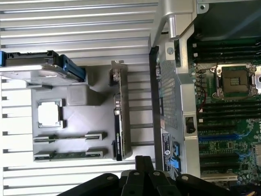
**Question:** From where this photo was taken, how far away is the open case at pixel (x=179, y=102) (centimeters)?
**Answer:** 20.1

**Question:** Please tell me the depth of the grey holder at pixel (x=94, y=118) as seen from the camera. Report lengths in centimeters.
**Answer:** 35.5

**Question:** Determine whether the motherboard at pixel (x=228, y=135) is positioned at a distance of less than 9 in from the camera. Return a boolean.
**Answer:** False

